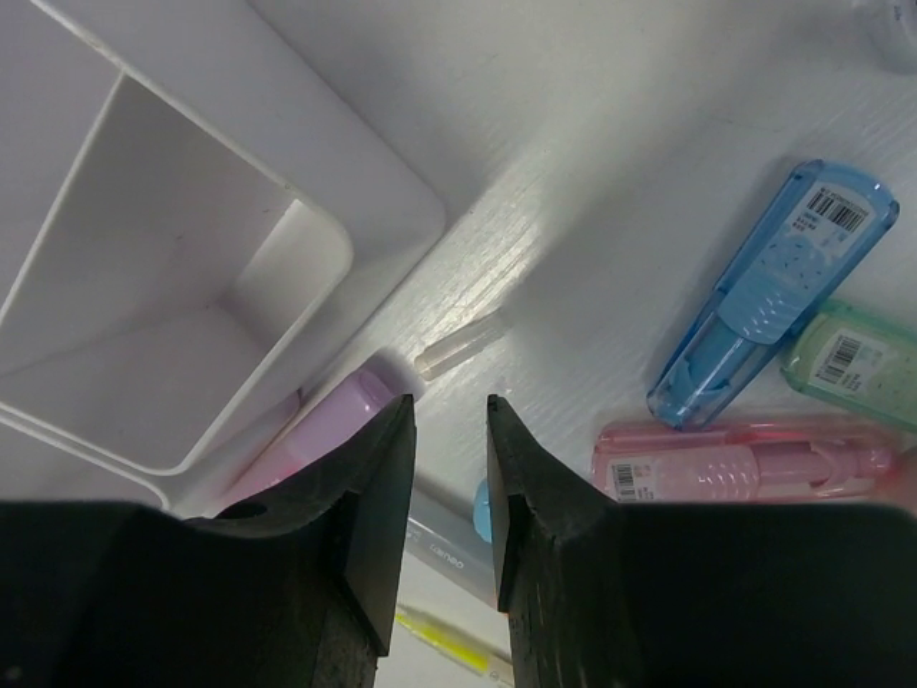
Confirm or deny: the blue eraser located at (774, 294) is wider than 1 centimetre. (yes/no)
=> Yes
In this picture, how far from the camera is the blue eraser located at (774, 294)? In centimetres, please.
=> The blue eraser located at (774, 294) is at a depth of 14.9 centimetres.
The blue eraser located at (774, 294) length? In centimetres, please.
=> The estimate for the length of the blue eraser located at (774, 294) is 8.4 centimetres.
